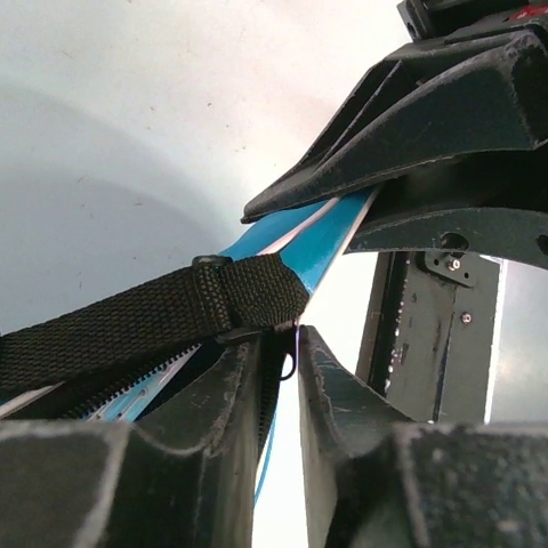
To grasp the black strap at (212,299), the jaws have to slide left.
